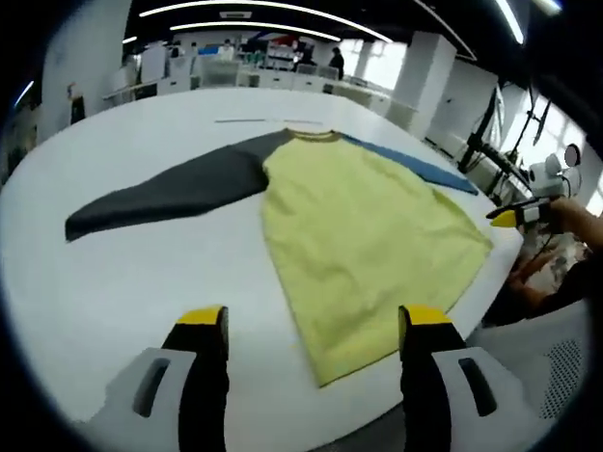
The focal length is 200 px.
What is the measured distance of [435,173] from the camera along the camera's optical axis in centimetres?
43.5

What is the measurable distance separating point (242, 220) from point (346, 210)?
0.411 ft

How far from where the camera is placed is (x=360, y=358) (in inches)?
5.14

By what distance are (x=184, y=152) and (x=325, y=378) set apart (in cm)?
37.2

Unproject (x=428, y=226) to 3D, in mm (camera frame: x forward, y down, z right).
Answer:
(264, 1, 189)

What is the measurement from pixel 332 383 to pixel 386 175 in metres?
0.336

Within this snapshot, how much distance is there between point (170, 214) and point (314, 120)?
0.467 meters

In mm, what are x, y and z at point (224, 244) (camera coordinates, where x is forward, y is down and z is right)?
(189, 18, -75)

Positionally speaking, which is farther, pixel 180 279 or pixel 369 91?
pixel 369 91

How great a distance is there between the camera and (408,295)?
177 mm

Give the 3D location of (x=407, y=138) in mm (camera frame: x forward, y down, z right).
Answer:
(646, -331, 396)

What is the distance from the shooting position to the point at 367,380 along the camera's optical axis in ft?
0.390

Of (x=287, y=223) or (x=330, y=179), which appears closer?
(x=287, y=223)

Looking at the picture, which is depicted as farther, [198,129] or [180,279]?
[198,129]

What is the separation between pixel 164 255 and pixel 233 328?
9.8 centimetres

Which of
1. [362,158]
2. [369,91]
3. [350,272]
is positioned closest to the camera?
[350,272]

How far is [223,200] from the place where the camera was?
22.6 centimetres

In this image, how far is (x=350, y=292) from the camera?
0.171 metres

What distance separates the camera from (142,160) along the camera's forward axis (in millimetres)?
268

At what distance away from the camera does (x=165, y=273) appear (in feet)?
0.501

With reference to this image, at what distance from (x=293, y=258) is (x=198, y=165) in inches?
8.19

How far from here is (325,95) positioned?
93.8cm

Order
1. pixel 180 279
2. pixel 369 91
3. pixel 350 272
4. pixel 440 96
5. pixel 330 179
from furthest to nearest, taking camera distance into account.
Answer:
pixel 440 96 → pixel 369 91 → pixel 330 179 → pixel 350 272 → pixel 180 279
